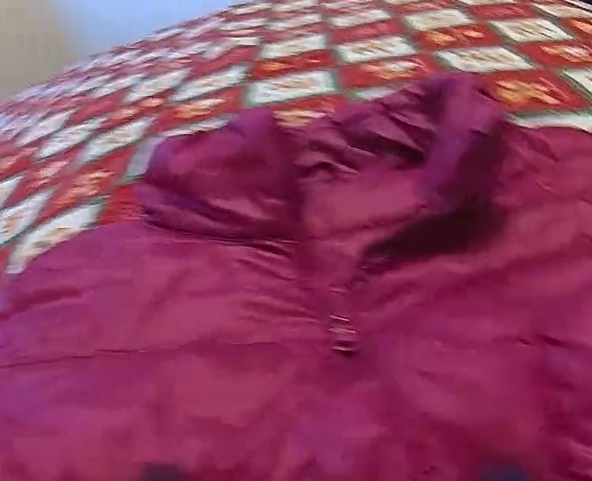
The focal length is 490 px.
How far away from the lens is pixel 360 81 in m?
0.444

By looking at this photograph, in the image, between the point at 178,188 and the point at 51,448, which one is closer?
the point at 51,448

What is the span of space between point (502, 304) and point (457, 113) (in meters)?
0.086

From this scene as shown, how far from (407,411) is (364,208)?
0.409 feet

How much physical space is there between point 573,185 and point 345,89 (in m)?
0.261

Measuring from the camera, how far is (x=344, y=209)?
0.249 metres

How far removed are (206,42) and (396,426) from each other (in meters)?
0.784

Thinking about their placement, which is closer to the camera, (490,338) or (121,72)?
(490,338)

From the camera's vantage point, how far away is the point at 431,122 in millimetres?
274

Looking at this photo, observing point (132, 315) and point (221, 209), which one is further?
point (221, 209)

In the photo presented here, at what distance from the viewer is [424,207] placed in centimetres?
20.0

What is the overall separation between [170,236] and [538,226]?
179 millimetres

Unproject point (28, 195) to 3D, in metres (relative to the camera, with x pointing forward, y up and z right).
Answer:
(0.468, 0.060, -0.287)

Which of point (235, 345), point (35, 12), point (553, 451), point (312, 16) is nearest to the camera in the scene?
point (553, 451)

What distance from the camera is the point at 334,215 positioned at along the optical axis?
247 mm

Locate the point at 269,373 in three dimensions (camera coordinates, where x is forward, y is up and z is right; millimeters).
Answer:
(177, -49, -10)

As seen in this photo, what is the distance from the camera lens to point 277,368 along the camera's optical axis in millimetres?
178

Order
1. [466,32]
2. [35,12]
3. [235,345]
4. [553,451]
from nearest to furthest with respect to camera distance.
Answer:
[553,451]
[235,345]
[466,32]
[35,12]

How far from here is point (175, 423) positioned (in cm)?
15.8

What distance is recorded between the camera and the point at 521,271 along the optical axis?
0.180 meters

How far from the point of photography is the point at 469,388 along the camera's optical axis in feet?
0.467

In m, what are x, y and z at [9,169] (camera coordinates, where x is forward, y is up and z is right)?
(0.576, 0.114, -0.388)

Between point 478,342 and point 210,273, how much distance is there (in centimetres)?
12.1
